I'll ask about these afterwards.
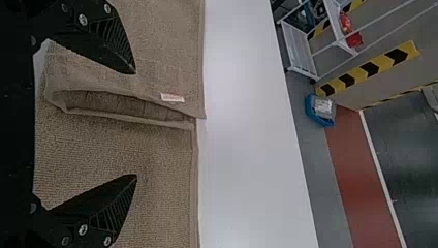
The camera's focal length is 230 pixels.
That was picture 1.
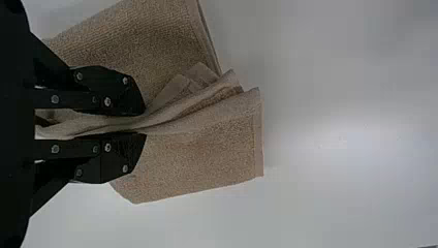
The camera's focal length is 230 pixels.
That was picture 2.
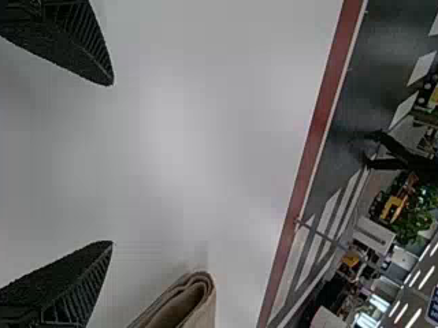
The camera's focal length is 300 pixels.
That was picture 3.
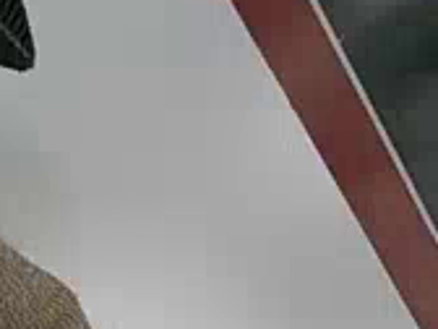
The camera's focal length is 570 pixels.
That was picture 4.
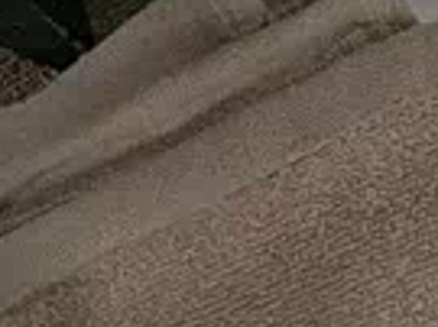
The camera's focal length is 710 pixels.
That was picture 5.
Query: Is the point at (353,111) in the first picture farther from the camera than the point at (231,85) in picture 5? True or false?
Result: True
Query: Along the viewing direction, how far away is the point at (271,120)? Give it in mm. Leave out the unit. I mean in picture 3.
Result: 422
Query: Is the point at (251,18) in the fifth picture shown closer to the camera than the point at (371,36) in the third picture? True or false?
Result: True
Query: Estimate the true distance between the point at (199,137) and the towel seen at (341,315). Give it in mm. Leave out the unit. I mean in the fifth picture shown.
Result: 70
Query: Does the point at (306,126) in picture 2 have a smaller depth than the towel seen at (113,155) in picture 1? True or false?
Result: False
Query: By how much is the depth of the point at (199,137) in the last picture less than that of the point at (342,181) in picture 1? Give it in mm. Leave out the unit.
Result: 1761
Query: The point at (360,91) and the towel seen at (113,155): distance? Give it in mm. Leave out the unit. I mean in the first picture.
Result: 2364
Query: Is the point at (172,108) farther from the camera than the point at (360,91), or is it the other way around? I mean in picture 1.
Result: point at (360,91)
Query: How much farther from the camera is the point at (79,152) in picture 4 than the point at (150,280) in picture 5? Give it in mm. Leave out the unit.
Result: 78
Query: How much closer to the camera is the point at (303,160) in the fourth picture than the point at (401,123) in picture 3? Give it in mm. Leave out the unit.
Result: 6062
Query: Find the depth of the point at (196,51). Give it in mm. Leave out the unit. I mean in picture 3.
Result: 265
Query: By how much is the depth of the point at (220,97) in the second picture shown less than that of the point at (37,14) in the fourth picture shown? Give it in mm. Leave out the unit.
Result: 89
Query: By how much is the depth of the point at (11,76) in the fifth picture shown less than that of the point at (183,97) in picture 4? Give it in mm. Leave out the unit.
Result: 160
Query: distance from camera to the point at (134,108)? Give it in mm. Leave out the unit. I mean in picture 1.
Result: 252
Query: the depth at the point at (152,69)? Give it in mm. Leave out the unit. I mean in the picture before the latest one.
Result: 345
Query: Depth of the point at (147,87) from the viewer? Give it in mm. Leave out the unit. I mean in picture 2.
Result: 231
